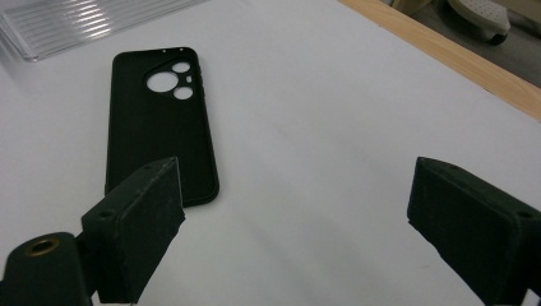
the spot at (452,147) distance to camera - 10.0 inches.
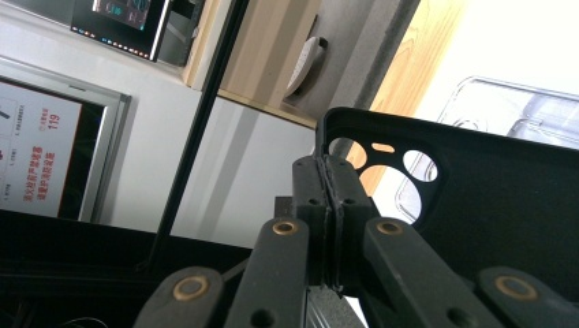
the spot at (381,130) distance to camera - 5.0 inches.
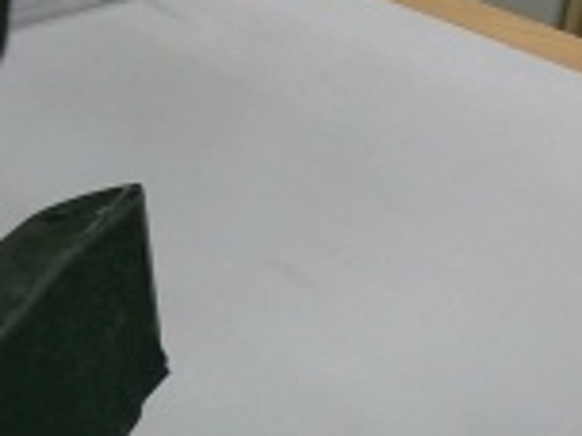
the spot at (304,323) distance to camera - 10.0 inches.
